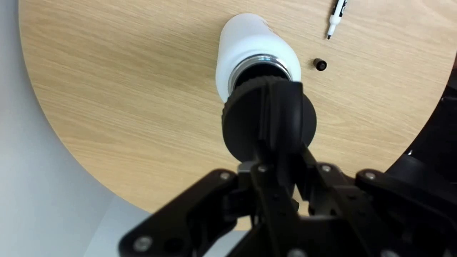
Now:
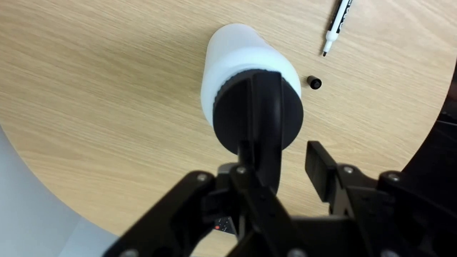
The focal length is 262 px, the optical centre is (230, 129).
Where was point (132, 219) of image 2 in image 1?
[159, 196]
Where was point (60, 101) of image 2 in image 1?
[93, 92]
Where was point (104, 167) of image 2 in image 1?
[132, 149]
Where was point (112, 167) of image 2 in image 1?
[140, 149]
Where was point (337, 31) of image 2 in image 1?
[340, 15]
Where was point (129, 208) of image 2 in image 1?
[155, 186]
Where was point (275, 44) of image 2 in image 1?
[281, 30]
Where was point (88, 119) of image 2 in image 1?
[118, 107]
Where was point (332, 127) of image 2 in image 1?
[340, 106]
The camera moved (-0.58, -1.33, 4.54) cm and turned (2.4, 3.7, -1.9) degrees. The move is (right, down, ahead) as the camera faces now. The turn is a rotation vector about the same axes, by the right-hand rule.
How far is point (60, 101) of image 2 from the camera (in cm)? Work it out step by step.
Same point in image 1: (93, 92)
Lens distortion: small
Corrected for the turn = (93, 92) rotated by (-2.4, -3.7, 1.9) degrees = (73, 97)
Parallax in x = 73 - 60 = 13 px
Pixels from centre = 73 - 230 = -157 px
Depth = (focal length · move right - pixels from centre · move ahead) / parallax = (262 · (-0.58) - (-157) · 4.54) / 13 = (-151.96 - (-712.78)) / 13 = 560.82 / 13 = 43.1 cm
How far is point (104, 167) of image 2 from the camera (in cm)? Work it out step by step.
Same point in image 1: (132, 149)
Lens distortion: small
Corrected for the turn = (132, 149) rotated by (-2.4, -3.7, 1.9) degrees = (111, 157)
Parallax in y = 157 - 167 = -10 px
Pixels from centre = 157 - 129 = 28 px
Depth = (focal length · move down - pixels from centre · move ahead) / parallax = (262 · (-1.33) - 28 · 4.54) / (-10) = (-348.46 - 127.12) / (-10) = -475.58 / (-10) = 47.6 cm
